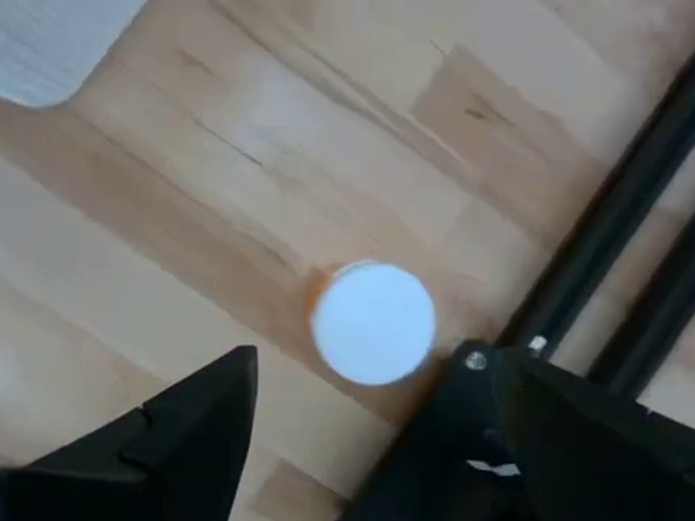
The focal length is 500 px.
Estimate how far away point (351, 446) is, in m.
0.257
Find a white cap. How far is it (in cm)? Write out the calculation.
Pixel: (376, 308)
Edge pixels: (320, 297), (428, 350)
Size in the image = √((428 - 320)² + (350 - 297)²) = 120 px
Real size ≈ 4.6 cm
Depth = focal length · real size / size in the image = 500 · 4.6 / 120 = 19.2 cm
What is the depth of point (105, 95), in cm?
22.7
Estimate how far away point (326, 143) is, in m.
0.244
